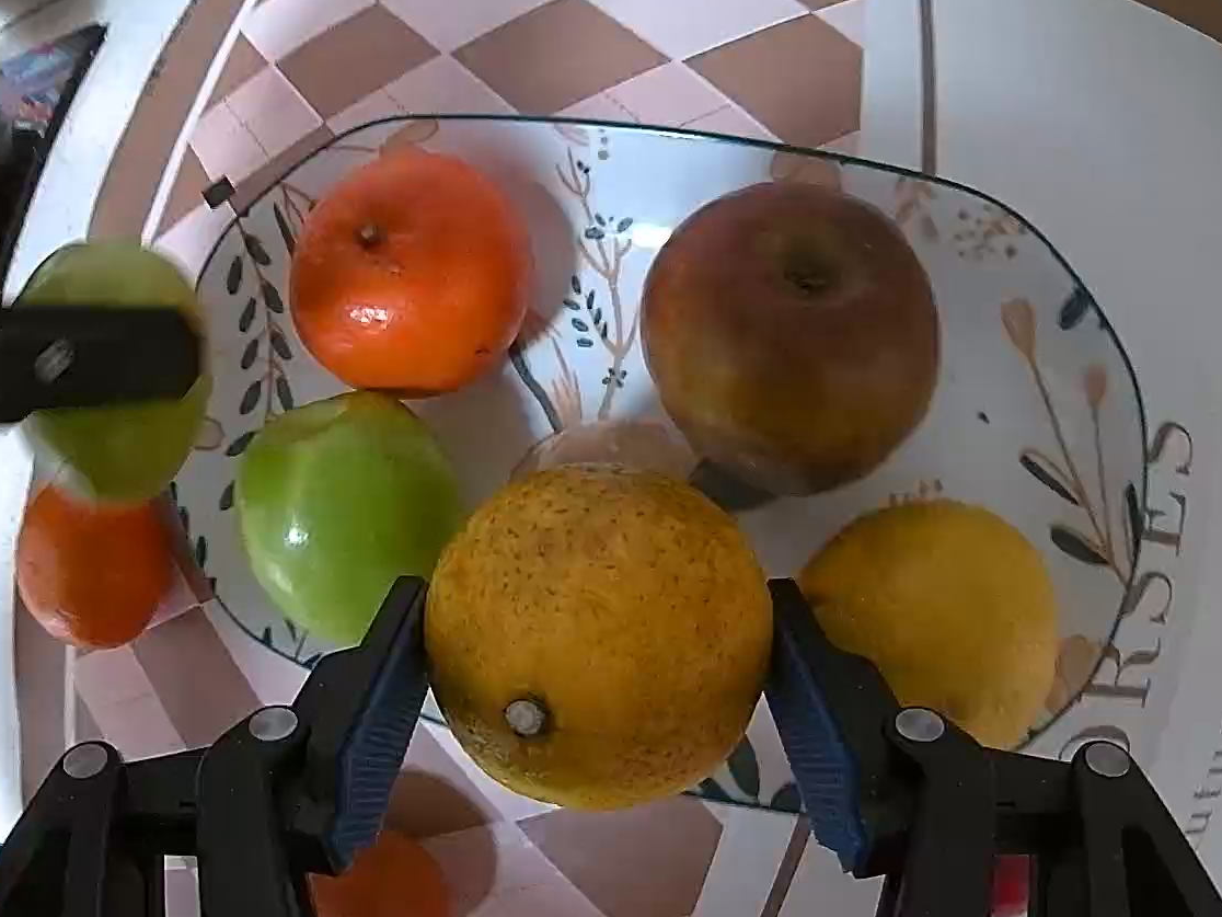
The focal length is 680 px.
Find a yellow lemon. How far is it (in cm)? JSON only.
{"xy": [938, 615], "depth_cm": 10.1}
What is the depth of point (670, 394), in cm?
13.4
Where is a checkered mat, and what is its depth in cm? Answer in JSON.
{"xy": [553, 24], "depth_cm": 20.6}
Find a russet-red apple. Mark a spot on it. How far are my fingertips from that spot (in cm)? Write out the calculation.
Where the fingertips would meet: pixel (598, 604), depth ≈ 12.9 cm
Russet-red apple: pixel (790, 336), depth ≈ 11.4 cm
Ahead = object depth − fingertip depth = 11.4 − 12.9 = -1.5 cm
Right of the fingertips ≈ 3.3 cm
Down from the fingertips ≈ -5.1 cm
Straight-line distance = √(ahead² + right² + down²) = √((-1.5)² + 3.3² + (-5.1)²) = 6.3 cm
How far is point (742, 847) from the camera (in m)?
0.16
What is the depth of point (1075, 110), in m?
0.17
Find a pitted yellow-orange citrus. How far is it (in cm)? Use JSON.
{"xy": [595, 633], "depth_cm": 9.0}
